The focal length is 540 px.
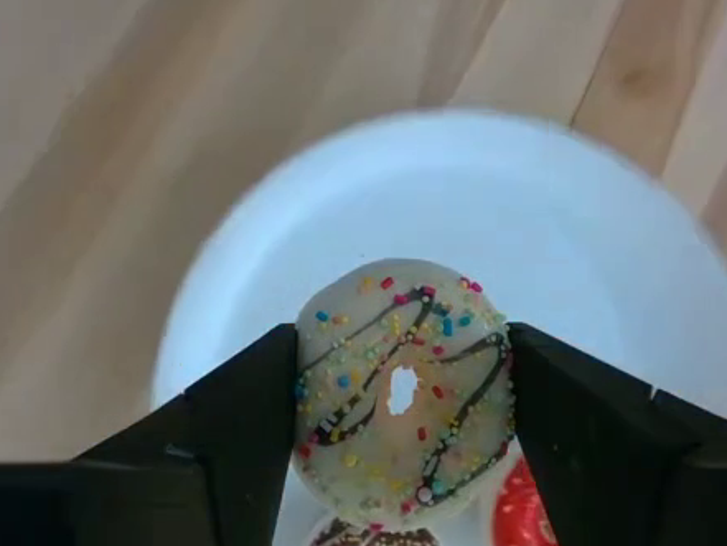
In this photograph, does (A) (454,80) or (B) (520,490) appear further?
(A) (454,80)

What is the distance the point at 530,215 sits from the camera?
0.658ft

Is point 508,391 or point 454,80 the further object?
point 454,80

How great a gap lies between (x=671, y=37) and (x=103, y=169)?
0.788ft

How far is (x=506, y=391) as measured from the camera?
98 mm

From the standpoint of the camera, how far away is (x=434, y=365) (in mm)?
96

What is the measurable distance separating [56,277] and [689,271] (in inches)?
8.84

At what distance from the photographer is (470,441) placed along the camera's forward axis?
95 mm

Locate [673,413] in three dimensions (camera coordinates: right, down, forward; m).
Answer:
(0.040, 0.018, 0.069)

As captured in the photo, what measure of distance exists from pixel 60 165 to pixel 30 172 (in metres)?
0.01

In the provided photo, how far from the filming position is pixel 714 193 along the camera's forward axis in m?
0.21

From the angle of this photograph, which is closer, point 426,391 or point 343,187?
point 426,391

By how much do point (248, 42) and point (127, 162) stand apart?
0.222 ft

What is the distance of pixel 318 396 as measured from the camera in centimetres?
9.4

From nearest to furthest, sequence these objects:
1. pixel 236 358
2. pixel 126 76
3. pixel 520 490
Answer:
pixel 236 358 < pixel 520 490 < pixel 126 76

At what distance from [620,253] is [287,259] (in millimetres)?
121

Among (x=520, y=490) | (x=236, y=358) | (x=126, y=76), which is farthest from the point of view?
(x=126, y=76)

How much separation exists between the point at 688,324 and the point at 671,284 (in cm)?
1.5

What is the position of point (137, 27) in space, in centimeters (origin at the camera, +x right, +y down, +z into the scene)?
(-9.1, -9.8, 21.2)

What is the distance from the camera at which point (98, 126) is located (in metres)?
0.20

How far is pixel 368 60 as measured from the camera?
21.5cm

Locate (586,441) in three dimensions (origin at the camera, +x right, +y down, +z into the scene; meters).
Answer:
(0.031, 0.024, 0.076)

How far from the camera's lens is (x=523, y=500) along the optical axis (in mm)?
165
